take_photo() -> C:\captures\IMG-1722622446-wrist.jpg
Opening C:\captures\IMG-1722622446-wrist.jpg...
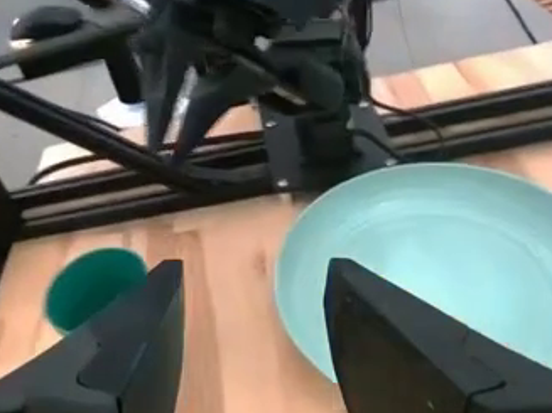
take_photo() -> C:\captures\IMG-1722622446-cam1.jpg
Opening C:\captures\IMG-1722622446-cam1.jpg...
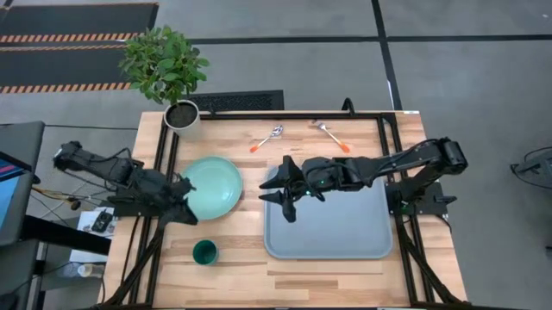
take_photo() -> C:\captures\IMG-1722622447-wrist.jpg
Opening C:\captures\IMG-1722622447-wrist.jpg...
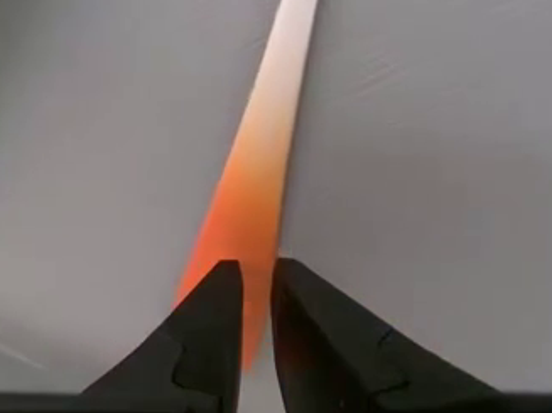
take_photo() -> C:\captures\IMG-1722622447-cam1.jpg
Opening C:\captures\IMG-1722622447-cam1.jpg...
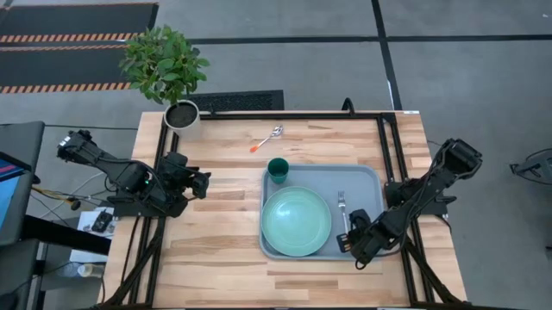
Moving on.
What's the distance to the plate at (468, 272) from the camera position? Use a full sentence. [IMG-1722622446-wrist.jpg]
From where the picture was taken, the plate at (468, 272) is about 467 mm away.
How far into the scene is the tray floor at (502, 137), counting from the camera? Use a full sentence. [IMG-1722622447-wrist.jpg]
In camera coordinates, the tray floor at (502, 137) has a depth of 110 mm.
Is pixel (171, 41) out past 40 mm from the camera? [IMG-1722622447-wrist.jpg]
yep
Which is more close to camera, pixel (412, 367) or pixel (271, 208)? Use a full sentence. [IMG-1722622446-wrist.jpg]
Between pixel (412, 367) and pixel (271, 208), the one more in the foreground is pixel (412, 367).
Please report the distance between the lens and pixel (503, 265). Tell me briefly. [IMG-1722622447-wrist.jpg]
Pixel (503, 265) lies at roughly 117 mm from the camera.
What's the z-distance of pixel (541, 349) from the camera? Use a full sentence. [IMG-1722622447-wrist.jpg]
From where the picture was taken, pixel (541, 349) is about 122 mm away.
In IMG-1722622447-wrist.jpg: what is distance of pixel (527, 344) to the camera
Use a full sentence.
The estimated depth of pixel (527, 344) from the camera is 122 mm.
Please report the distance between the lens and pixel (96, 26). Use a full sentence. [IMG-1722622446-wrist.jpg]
The distance between the camera and pixel (96, 26) comes out to 851 mm.
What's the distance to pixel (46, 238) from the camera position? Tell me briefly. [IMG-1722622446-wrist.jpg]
Pixel (46, 238) is at a depth of 582 mm.
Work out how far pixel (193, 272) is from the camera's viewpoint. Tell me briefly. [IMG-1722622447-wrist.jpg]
The camera sees pixel (193, 272) at a depth of 124 mm.
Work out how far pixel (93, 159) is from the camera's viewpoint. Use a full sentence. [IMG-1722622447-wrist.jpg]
The distance between the camera and pixel (93, 159) comes out to 119 mm.
